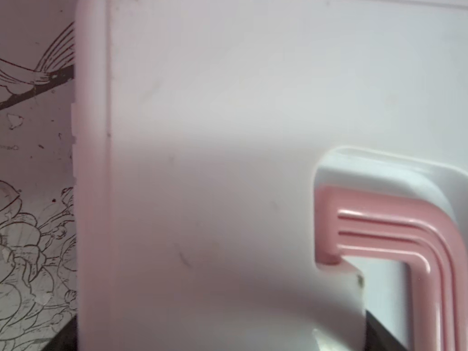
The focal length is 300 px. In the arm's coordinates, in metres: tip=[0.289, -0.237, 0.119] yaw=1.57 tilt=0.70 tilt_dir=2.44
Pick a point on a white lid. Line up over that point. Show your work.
White lid: at (228, 123)
Spot straight below the gripper: (143, 248)
Gap right in the image ≈ -0.010 m, ignoring height (the point only appears right of the landing spot because of the viewpoint)
Gap up in the image ≈ 0.057 m
Image right, in the arm's axes = (cos(yaw), sin(yaw)) = (cos(1.57), sin(1.57)) = (0.001, 1.000)
Image up, in the arm's axes = (-sin(yaw), cos(yaw)) = (-1.000, 0.001)
Move = gap right · image right + gap up · image up = -0.010 · (0.001, 1.000) + 0.057 · (-1.000, 0.001) = (-0.057, -0.010) m
Target = tip + move = (0.289, -0.237) + (-0.057, -0.010) = (0.232, -0.247) m
Distance to move = √((-0.057)² + (-0.010)²) = 0.058 m
Already lined up (within 0.02 m)? 0.058 ≥ 0.02, so no
